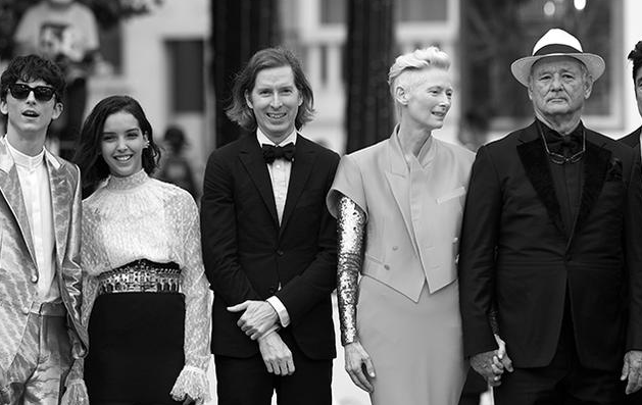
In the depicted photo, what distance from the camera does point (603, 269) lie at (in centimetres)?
959

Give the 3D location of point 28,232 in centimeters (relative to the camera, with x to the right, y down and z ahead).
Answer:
(-112, 11, 972)

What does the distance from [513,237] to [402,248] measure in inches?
17.8

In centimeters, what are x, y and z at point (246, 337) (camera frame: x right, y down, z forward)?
(-29, 52, 991)

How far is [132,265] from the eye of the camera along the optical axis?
33.0ft

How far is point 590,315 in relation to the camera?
9.56 meters

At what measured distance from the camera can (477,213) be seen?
963 centimetres

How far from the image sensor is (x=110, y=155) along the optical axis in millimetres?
10302

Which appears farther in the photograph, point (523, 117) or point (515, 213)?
point (523, 117)

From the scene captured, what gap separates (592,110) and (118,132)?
66.9ft

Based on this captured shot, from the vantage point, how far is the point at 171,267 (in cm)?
1015

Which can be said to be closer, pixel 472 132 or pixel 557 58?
pixel 557 58

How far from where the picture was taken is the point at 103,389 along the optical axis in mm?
9941

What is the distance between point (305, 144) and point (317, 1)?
852 inches

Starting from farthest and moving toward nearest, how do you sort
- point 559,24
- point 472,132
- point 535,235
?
point 559,24
point 472,132
point 535,235

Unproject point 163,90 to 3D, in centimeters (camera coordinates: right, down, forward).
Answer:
(-198, -141, 3207)

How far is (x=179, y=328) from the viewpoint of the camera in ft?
33.2

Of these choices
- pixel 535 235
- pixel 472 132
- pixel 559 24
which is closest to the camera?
pixel 535 235

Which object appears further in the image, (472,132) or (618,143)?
(472,132)

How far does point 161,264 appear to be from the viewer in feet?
33.1

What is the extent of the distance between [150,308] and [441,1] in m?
22.9

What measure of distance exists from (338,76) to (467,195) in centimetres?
2116

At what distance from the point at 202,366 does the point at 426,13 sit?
22.8 meters
